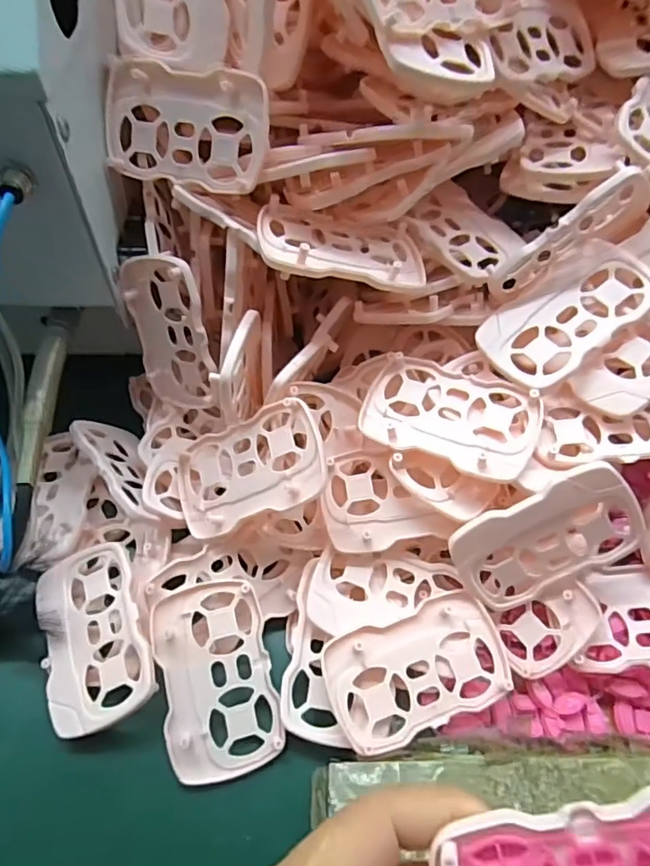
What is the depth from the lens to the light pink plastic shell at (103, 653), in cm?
28.4
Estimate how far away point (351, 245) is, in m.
0.285
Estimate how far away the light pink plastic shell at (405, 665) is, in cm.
27.3
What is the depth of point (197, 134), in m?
0.279
